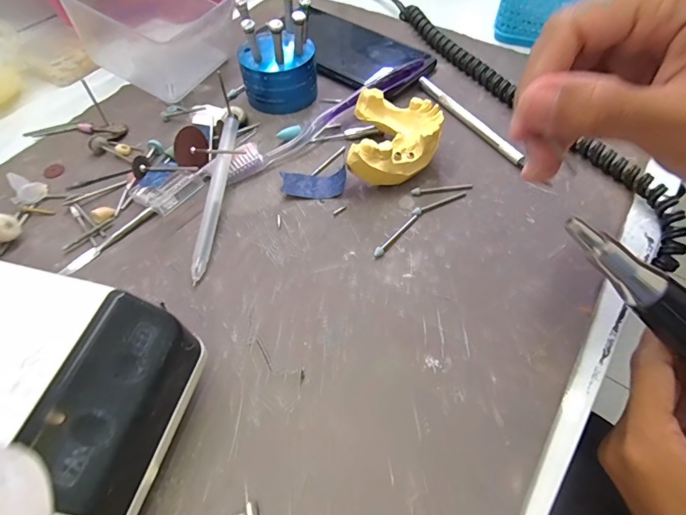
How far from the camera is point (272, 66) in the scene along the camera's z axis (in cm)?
30.9

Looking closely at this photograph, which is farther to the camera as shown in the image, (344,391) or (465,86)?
(465,86)

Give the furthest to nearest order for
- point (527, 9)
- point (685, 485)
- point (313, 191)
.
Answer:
point (527, 9) > point (313, 191) > point (685, 485)

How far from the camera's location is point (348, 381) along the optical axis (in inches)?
8.16

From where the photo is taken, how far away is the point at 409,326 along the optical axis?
22.4 centimetres

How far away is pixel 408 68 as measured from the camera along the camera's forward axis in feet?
1.086

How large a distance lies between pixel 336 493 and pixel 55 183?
27.5 cm

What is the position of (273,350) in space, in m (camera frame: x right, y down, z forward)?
(-0.036, 0.049, 0.217)

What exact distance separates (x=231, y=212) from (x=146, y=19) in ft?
0.767

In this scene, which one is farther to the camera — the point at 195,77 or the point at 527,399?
the point at 195,77

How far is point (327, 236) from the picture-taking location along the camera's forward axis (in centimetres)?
26.0

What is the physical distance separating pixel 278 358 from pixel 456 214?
0.474 ft

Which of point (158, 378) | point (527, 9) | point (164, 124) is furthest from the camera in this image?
point (527, 9)

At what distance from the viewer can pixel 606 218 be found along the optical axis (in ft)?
0.875

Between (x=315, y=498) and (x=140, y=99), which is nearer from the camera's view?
(x=315, y=498)

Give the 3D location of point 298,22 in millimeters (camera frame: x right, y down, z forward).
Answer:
(-31, -163, 288)

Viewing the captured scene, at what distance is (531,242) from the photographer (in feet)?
0.833

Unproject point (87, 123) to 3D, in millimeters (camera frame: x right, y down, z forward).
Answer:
(-197, -103, 322)

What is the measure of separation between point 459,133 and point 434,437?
0.721ft

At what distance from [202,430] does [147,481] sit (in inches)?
1.39

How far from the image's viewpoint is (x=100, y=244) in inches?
10.23

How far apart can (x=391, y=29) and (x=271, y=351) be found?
1.128ft

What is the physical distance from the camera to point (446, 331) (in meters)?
0.222
